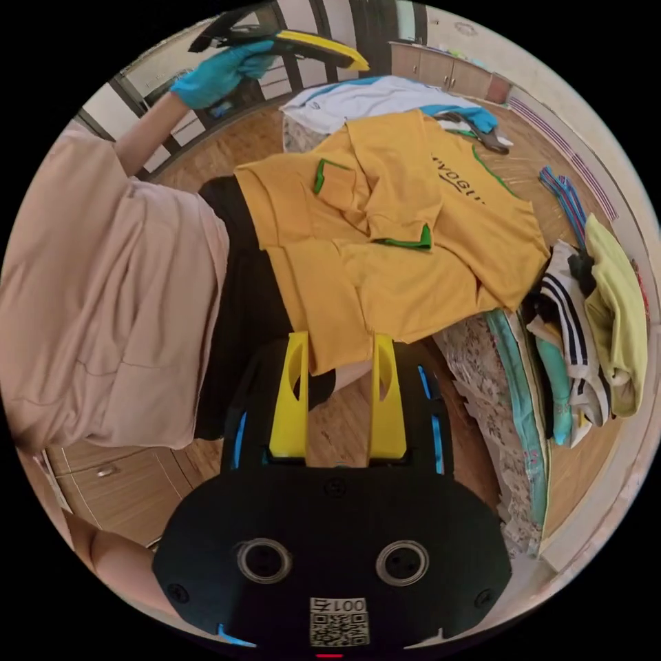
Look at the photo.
depth at the surface at <353, 328> (centimeters) = 20.9
the surface at <448, 313> to the surface at <353, 328> straight line (centimeters) = 15.4
the surface at <218, 398> depth value (centimeters) = 20.1
farther-by the surface at <328, 244> vs the surface at <382, 448> (centimeters) = 17.3
